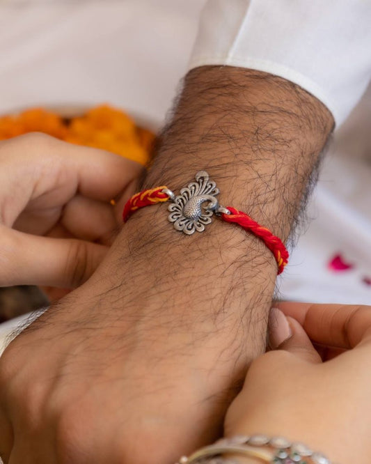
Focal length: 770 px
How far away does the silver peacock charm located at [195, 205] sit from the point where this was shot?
30.6 cm
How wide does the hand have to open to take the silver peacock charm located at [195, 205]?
2.3 cm
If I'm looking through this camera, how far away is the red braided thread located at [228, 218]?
30.4 cm
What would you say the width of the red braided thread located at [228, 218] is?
0.5 cm
